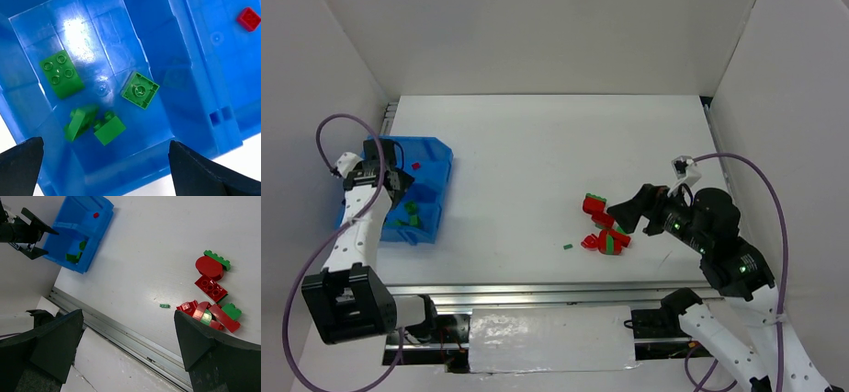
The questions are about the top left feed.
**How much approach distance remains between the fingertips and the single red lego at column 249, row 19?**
7.1 inches

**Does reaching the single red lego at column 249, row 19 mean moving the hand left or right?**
right

